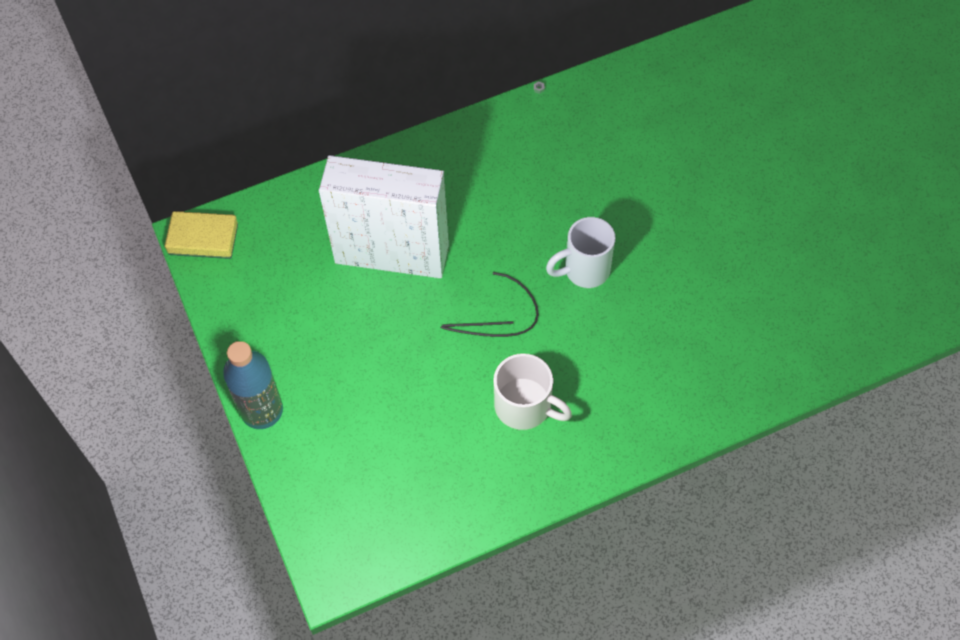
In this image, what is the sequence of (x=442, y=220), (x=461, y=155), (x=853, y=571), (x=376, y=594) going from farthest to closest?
(x=853, y=571)
(x=461, y=155)
(x=442, y=220)
(x=376, y=594)

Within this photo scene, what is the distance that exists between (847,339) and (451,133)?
27.19 inches

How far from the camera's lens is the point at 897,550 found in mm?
2639

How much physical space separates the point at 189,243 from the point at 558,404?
2.028ft

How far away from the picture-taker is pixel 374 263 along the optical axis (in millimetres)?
2000

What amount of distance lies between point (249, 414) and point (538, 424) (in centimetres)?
40.4

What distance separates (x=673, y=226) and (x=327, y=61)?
79.0cm

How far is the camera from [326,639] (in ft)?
8.445

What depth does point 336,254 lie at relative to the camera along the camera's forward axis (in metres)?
1.996

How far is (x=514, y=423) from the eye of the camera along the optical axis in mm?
1874

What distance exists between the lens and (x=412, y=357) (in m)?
1.944

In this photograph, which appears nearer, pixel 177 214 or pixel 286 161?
pixel 177 214

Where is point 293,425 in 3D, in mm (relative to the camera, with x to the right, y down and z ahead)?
(-265, 150, 1897)

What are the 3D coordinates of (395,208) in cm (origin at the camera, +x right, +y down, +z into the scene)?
(-11.7, -15.5, 185.3)

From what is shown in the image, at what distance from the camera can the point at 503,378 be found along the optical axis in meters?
1.892

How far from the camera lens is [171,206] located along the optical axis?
2.629 meters
